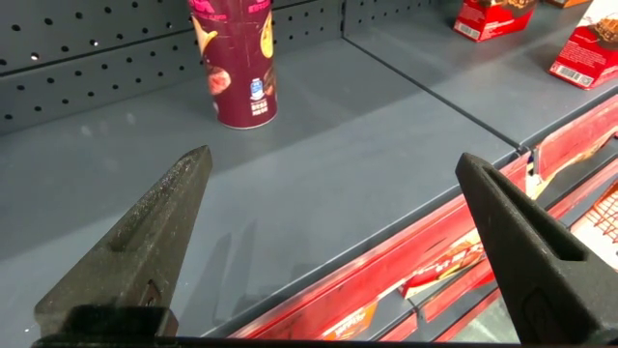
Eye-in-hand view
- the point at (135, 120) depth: 31.6cm
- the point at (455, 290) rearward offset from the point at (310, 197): 38.6cm
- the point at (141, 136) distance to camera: 29.9cm
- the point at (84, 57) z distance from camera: 29.8cm
